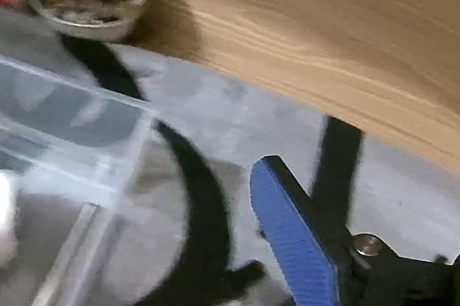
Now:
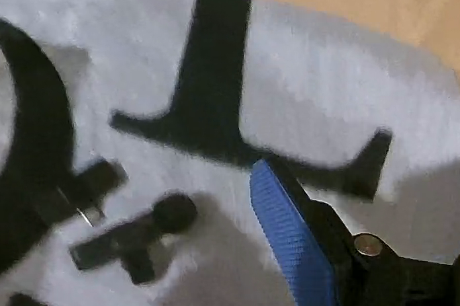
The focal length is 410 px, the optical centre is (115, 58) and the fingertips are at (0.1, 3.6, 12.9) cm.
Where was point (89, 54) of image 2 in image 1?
[244, 172]
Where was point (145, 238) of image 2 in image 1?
out of view
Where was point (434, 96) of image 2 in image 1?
out of view
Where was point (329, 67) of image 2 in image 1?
[414, 200]
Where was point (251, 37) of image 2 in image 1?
[360, 169]
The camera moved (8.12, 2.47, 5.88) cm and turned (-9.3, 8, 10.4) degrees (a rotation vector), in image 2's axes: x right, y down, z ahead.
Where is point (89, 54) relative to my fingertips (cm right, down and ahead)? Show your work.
Match in image 1: (244, 172)
Lens distortion: too large to triangulate
Estimated depth ≈ 25.6 cm
Right of the camera = (x − centre x) × depth / focal length = (89 − 115) × 25.6 / 410 = -1.6 cm
Down from the camera = (y − centre y) × depth / focal length = (54 − 58) × 25.6 / 410 = -0.2 cm
Offset = (right, down, depth) − fingertips = (-1.6, -0.2, 25.6) − (0.1, 3.6, 12.9) = (-1.7, -3.8, 12.7) cm
Between the fingers? no
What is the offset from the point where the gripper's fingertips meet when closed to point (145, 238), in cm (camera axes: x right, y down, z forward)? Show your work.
Match in image 1: out of view, so can't triangulate
Estimated depth ≈ 17.9 cm
Right of the camera ≈ 1.4 cm
Down from the camera ≈ 8.5 cm
Offset = (right, down, depth) − fingertips = (1.4, 8.5, 17.9) − (0.1, 3.6, 12.9) = (1.3, 4.9, 5.0) cm
Between the fingers? no
